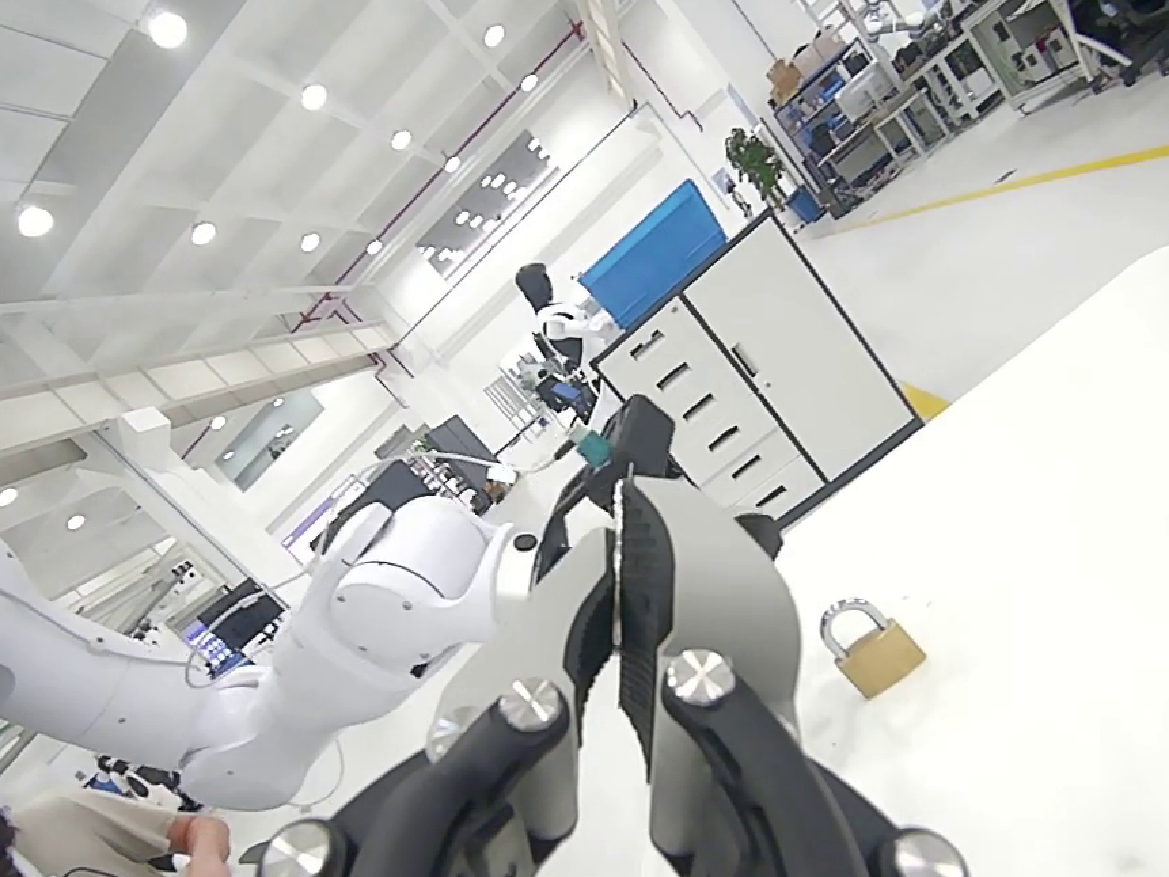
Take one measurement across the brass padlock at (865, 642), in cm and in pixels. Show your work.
Actual span ≈ 4.2 cm
Opposite edges: (838, 666), (892, 620)
Apparent span = sqrt((892 - 838)^2 + (666 - 620)^2) = 71 px
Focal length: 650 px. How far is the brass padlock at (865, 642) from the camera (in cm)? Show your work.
Depth = focal length * actual span / apparent span = 650 * 4.2 / 71 = 38.5 cm
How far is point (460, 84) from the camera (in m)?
5.686
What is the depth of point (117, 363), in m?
4.974
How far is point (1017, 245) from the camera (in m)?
2.898
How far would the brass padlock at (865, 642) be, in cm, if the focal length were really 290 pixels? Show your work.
Depth = focal length * actual span / apparent span = 290 * 4.2 / 71 = 17.2 cm
